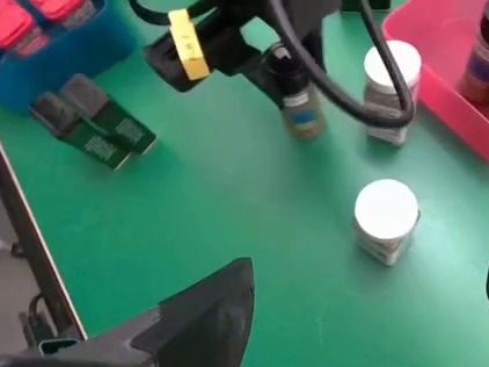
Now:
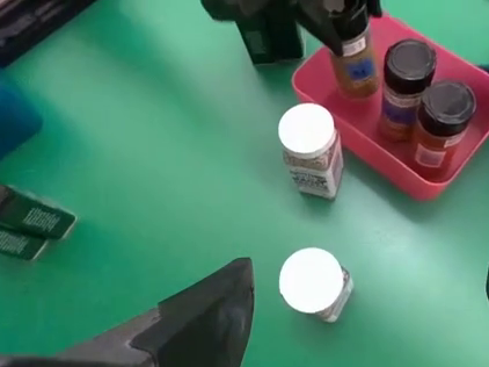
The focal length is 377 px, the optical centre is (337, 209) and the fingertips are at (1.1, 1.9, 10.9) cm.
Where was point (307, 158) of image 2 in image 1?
[389, 93]
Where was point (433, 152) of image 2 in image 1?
out of view
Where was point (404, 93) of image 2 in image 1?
out of view
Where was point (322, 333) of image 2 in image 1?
[377, 275]
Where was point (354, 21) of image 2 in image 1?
out of view
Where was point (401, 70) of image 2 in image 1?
out of view
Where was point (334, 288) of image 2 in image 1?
[406, 222]
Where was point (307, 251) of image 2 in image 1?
[385, 182]
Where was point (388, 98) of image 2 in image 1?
[479, 51]
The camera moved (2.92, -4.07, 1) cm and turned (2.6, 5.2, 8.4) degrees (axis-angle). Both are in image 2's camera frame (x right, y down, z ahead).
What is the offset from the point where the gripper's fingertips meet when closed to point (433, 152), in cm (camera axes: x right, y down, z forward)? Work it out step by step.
Match in image 1: out of view, so can't triangulate
Estimated depth ≈ 34.5 cm
Right of the camera = (x − centre x) × depth ÷ focal length = (433 − 337) × 34.5 ÷ 377 = 8.8 cm
Down from the camera = (y − centre y) × depth ÷ focal length = (152 − 209) × 34.5 ÷ 377 = -5.2 cm
Offset = (right, down, depth) − fingertips = (8.8, -5.2, 34.5) − (1.1, 1.9, 10.9) = (7.7, -7.1, 23.6) cm
Would closing now pinch that exact spot? no
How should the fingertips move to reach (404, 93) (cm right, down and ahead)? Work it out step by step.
Match in image 1: out of view, so can't triangulate
Estimated depth ≈ 32.9 cm
Right of the camera = (x − centre x) × depth ÷ focal length = (404 − 337) × 32.9 ÷ 377 = 5.8 cm
Down from the camera = (y − centre y) × depth ÷ focal length = (93 − 209) × 32.9 ÷ 377 = -10.1 cm
Offset = (right, down, depth) − fingertips = (5.8, -10.1, 32.9) − (1.1, 1.9, 10.9) = (4.7, -12.0, 22.0) cm
Would closing now pinch that exact spot? no
